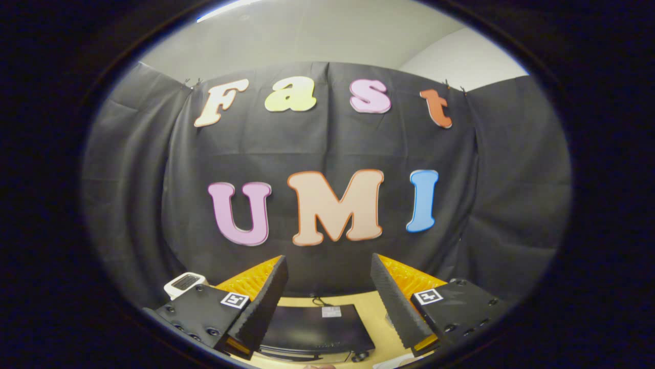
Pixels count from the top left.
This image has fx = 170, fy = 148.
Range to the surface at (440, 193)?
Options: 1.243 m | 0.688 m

0.688 m

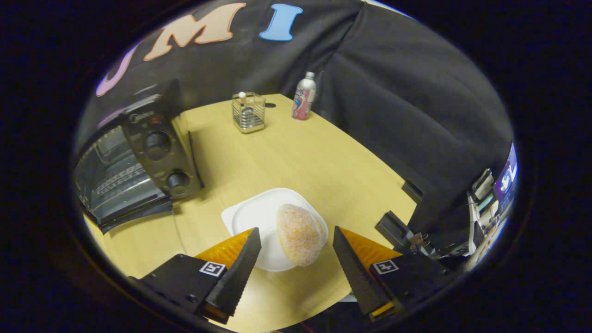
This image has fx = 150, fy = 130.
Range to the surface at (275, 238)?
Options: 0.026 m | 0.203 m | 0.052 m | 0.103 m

0.203 m

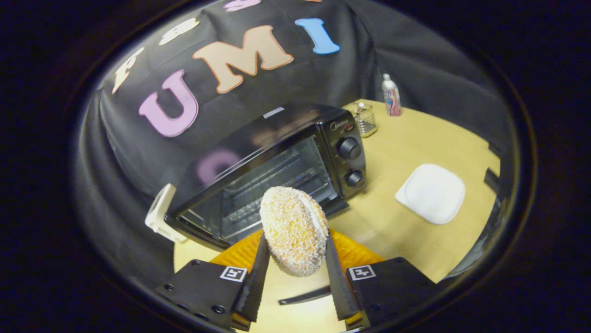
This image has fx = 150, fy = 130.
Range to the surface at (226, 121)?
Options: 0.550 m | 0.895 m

0.550 m

